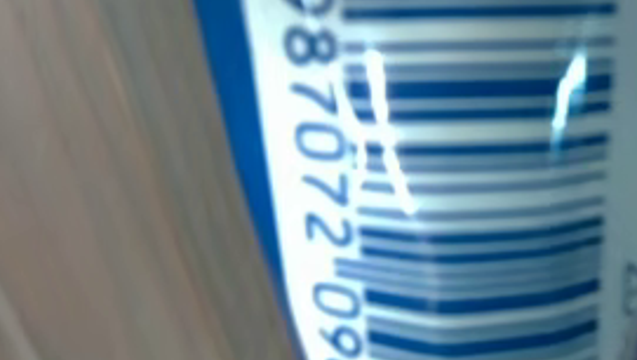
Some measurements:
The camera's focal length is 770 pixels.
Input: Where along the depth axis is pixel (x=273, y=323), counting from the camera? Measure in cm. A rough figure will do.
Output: 22 cm
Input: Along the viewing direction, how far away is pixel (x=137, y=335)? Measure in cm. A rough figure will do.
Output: 22 cm
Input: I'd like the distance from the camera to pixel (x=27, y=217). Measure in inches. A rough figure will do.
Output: 8 in
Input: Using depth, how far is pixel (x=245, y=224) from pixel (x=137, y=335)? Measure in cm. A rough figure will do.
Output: 5 cm
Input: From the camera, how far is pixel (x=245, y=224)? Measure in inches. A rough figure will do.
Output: 8 in
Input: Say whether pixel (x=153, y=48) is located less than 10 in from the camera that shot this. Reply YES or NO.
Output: YES
